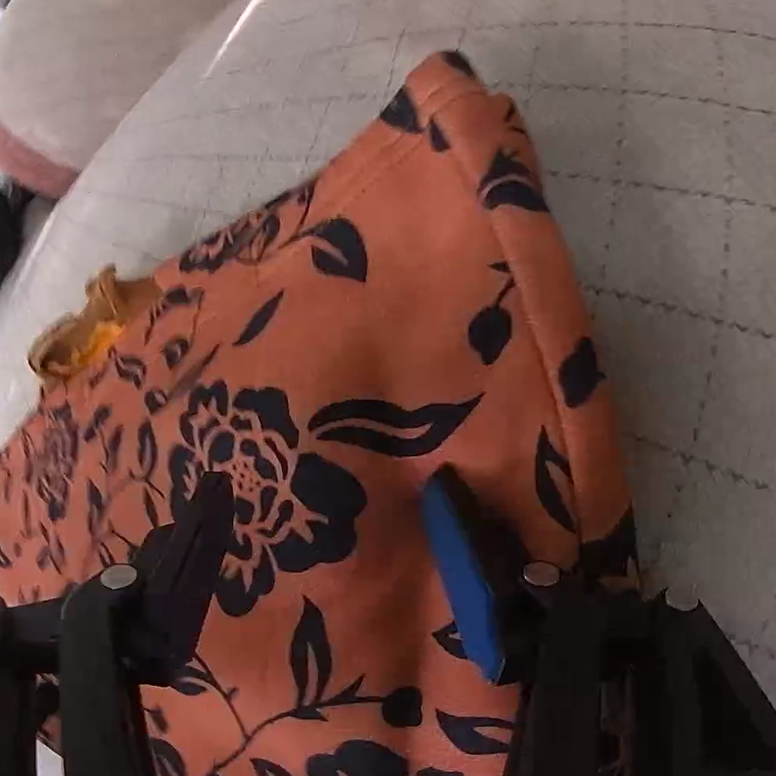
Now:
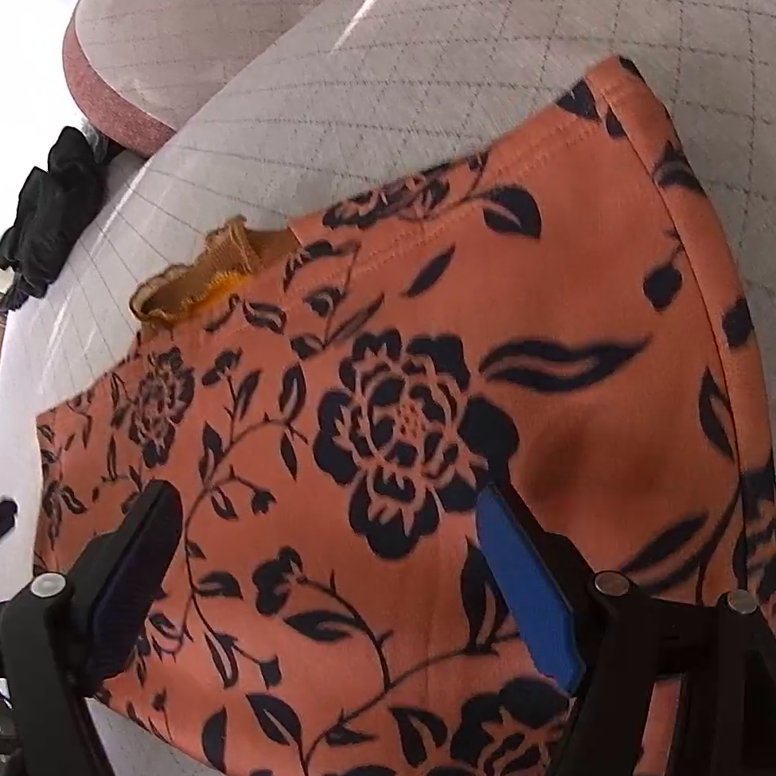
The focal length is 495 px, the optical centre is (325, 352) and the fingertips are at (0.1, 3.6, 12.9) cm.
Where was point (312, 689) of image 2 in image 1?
[191, 737]
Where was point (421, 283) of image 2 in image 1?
[250, 332]
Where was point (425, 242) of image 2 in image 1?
[258, 286]
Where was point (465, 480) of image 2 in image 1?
[302, 536]
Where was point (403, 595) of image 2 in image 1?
[244, 653]
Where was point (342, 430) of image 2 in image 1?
[190, 486]
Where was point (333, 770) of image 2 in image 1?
out of view
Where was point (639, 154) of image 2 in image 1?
[464, 169]
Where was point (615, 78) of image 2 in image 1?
[438, 80]
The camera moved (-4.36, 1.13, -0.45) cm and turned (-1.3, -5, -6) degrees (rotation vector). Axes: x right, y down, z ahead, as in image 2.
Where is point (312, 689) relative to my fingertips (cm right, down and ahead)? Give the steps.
In image 1: (191, 737)
Lens distortion: too large to triangulate
Depth by eye ≈ 13.9 cm
Right of the camera ≈ -0.4 cm
Down from the camera ≈ 11.4 cm
Offset = (right, down, depth) − fingertips = (-0.4, 11.4, 13.9) − (0.1, 3.6, 12.9) = (-0.5, 7.8, 1.0) cm
Is that point where the fingertips would close? no
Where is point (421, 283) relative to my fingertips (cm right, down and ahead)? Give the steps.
In image 1: (250, 332)
Lens distortion: small
Corrected for the turn = (250, 332) rotated by (1.3, 5, 6) degrees = (297, 316)
Shift in x = 297 − 421 = -124 px
Pixels from centre = 297 − 325 = -28 px
Depth = (focal length × move right − pixels from centre × move ahead) / shift = (495 × (-4.36) − (-28) × (-0.45)) / (-124) = (-2158.2 − 12.6) / (-124) = -2170.8 / (-124) = 17.5 cm
Right of the camera = (x − centre x) × depth / focal length = (421 − 325) × 17.5 / 495 = 3.4 cm
Down from the camera = (y − centre y) × depth / focal length = (283 − 352) × 17.5 / 495 = -2.4 cm
Offset = (right, down, depth) − fingertips = (3.4, -2.4, 17.5) − (0.1, 3.6, 12.9) = (3.3, -6.0, 4.6) cm
Is that point where the fingertips would close? no
